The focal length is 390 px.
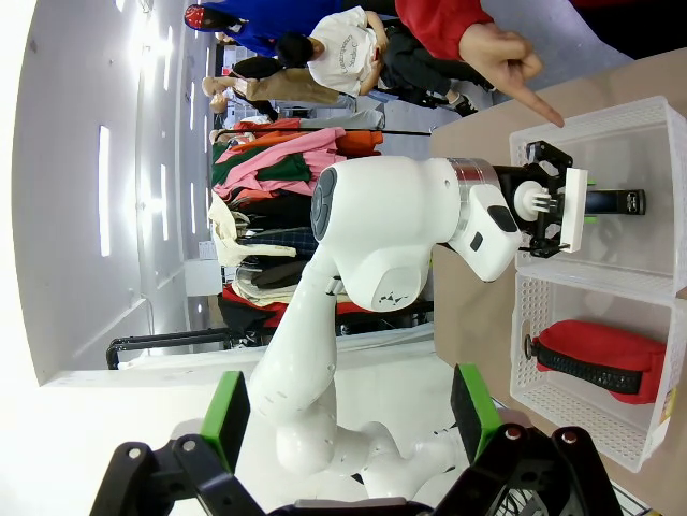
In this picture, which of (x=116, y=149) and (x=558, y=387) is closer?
(x=558, y=387)

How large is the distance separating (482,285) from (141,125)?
422.7cm

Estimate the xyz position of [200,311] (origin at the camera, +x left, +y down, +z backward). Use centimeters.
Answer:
(207.5, 67.4, -531.7)

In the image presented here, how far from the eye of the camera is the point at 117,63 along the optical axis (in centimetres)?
302.3

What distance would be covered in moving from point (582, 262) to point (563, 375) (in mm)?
191

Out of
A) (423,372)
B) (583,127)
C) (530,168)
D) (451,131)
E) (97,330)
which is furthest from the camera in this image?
(97,330)

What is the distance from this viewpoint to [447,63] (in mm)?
1725

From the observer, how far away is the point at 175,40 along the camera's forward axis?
4.345 metres

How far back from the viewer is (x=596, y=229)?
0.475 meters

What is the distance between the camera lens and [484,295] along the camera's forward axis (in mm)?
780

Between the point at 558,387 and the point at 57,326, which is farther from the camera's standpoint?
the point at 57,326

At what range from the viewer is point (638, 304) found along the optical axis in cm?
40.6

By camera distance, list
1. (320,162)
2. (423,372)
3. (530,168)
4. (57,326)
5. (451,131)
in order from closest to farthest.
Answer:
(530,168)
(451,131)
(320,162)
(423,372)
(57,326)

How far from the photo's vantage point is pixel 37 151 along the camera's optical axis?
1984 mm

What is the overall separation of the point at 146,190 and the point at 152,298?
1227mm

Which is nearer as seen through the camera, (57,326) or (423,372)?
(423,372)

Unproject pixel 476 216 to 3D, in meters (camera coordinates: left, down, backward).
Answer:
(-0.123, -0.044, -0.349)

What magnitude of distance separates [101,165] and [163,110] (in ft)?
5.863

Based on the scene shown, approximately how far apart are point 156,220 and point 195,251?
3.737 ft

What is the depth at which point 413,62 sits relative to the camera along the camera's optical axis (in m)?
1.729

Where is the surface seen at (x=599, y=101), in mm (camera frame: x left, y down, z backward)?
(-356, -227, -428)

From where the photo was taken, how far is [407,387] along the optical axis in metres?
1.974

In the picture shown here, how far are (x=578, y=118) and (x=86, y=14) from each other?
11.981ft
